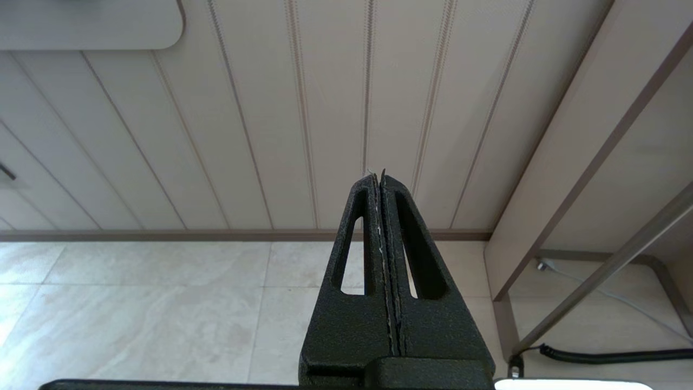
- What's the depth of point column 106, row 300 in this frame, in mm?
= 884
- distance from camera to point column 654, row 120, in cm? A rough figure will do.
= 63
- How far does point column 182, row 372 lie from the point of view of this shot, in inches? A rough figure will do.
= 31
